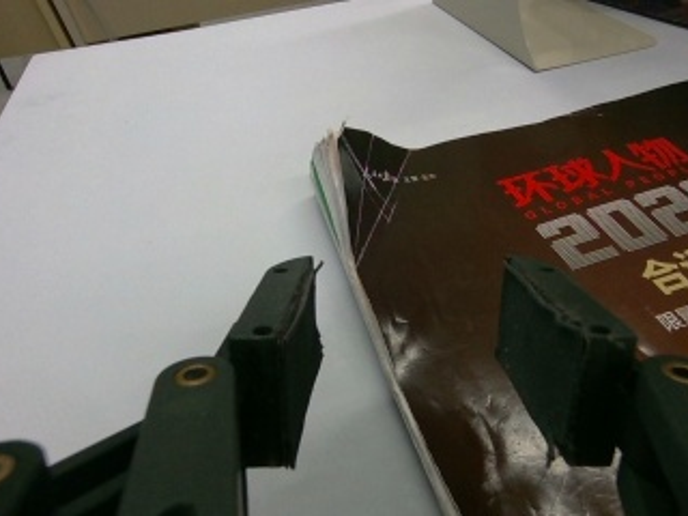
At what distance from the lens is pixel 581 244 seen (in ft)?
0.493

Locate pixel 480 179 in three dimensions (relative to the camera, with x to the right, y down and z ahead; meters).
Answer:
(0.053, -0.031, 0.179)

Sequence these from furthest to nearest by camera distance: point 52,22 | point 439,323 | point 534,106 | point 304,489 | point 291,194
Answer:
point 52,22 → point 534,106 → point 291,194 → point 439,323 → point 304,489

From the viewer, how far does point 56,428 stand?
0.133 m

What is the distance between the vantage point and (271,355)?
71 mm

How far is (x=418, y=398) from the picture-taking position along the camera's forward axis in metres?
0.117

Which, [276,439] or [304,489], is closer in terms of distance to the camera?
[276,439]

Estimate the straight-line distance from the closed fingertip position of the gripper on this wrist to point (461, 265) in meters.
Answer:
0.042

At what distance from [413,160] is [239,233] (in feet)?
0.247

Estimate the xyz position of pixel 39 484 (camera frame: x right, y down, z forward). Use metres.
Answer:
(-0.034, 0.026, 0.054)

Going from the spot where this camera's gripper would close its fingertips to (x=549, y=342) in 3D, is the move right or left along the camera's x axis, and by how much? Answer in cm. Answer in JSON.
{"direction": "right", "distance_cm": 1.7}

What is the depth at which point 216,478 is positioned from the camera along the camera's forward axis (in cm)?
5.0

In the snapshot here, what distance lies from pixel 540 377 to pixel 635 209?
112mm

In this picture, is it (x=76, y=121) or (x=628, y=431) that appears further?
(x=76, y=121)

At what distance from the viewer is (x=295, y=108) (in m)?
0.247

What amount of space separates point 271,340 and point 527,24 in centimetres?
30.2

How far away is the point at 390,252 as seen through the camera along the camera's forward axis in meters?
0.151

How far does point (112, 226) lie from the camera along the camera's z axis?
19.3 centimetres

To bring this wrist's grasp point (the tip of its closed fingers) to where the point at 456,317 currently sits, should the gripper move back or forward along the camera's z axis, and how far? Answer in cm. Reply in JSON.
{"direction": "forward", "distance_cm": 2.3}

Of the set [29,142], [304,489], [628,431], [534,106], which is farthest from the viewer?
[29,142]

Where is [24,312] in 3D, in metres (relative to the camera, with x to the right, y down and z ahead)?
(-0.109, 0.019, 0.165)

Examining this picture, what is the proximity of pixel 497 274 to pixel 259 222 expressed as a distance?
0.304ft

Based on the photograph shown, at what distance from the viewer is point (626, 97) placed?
211 mm

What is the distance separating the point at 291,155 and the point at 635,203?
0.467ft

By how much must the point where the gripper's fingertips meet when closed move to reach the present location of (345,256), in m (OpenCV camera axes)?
(-0.016, -0.008, 0.035)

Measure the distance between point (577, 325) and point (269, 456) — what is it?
52 mm
